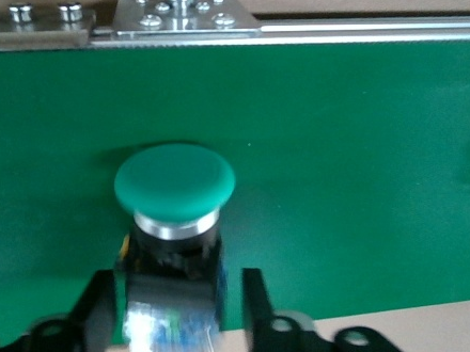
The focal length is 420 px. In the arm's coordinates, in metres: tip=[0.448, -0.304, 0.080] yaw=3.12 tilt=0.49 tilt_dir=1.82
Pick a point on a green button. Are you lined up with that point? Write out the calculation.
Green button: pixel (174, 176)
Where the gripper would land: (179, 291)
Gap right in the image ≈ 0.002 m
Gap up in the image ≈ 0.052 m
Image right, in the arm's axes = (cos(yaw), sin(yaw)) = (cos(3.12), sin(3.12)) = (-1.000, 0.022)
Image up, in the arm's axes = (-sin(yaw), cos(yaw)) = (-0.022, -1.000)
Move = gap right · image right + gap up · image up = 0.002 · (-1.000, 0.022) + 0.052 · (-0.022, -1.000) = (-0.003, -0.052) m
Goal = tip + move = (0.448, -0.304) + (-0.003, -0.052) = (0.445, -0.356) m
Distance to move = √((-0.003)² + (-0.052)²) = 0.052 m
Lined up (within 0.02 m)? 0.052 ≥ 0.02, so no
